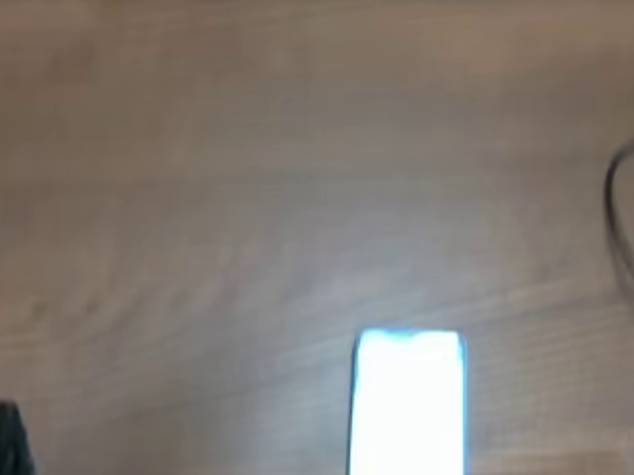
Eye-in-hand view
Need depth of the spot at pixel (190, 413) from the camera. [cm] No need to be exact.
43 cm, roughly.

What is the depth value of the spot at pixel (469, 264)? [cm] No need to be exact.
Depth: 48 cm.

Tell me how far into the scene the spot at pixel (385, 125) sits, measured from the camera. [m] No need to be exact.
Roughly 0.51 m.

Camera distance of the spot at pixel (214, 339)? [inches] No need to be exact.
Approximately 18 in.

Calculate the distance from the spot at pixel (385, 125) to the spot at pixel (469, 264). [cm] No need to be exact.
About 13 cm, straight-line.

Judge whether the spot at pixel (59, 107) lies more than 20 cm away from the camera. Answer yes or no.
yes

